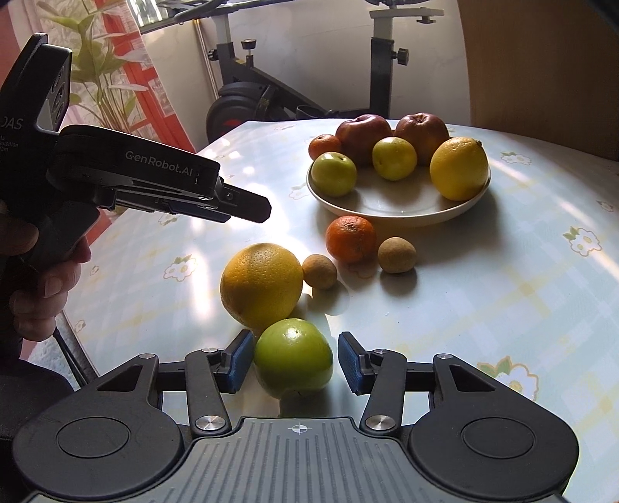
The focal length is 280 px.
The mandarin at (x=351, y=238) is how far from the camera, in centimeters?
21.3cm
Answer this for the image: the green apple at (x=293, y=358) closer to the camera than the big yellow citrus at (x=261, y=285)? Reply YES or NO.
YES
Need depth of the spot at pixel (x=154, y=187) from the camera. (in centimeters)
12.9cm
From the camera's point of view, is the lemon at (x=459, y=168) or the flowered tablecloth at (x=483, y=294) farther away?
the lemon
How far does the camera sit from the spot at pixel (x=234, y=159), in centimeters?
47.8cm
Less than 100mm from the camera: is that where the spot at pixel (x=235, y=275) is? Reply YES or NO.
NO
